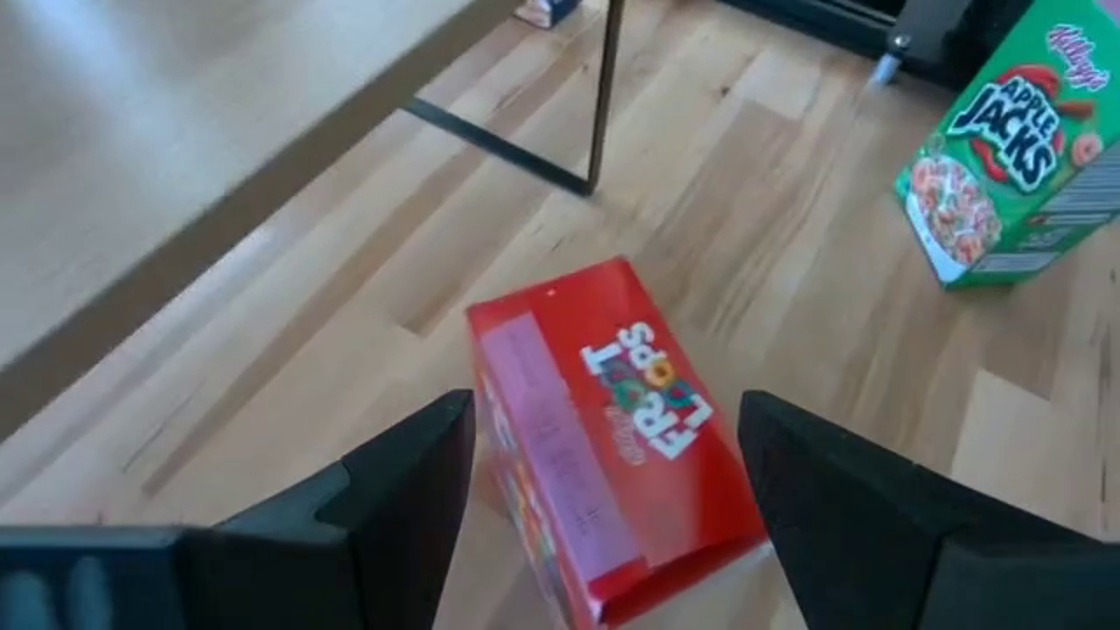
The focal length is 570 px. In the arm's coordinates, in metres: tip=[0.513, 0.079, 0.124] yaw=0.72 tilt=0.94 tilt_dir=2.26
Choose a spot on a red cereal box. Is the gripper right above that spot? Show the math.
Red cereal box: pixel (604, 448)
Going straight down, the gripper lands at: (614, 424)
Error right in the image ≈ -0.003 m
Error up in the image ≈ -0.004 m
Image right, in the arm's axes = (cos(yaw), sin(yaw)) = (cos(0.72), sin(0.72)) = (0.752, 0.659)
Image up, in the arm's axes = (-sin(yaw), cos(yaw)) = (-0.659, 0.752)
Move = error right × image right + error up × image up = -0.003 × (0.752, 0.659) + (-0.004) × (-0.659, 0.752) = (0.000, -0.005) m
Goal = tip + move = (0.513, 0.079) + (0.000, -0.005) = (0.513, 0.074) m
Distance to move = √(0.000² + (-0.005)²) = 0.005 m
Lined up (within 0.02 m)? 0.005 < 0.02, so yes
